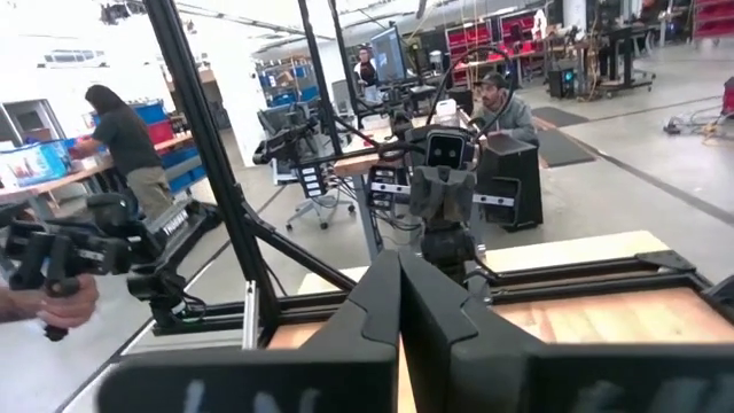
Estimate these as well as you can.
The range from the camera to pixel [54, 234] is 55.2 centimeters.
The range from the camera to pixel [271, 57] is 520.3 centimeters.
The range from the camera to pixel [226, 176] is 63.6 centimeters.
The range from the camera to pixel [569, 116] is 494.4 centimeters.
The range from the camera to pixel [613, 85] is 525.6 centimeters.
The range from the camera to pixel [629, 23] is 502.5 centimeters.
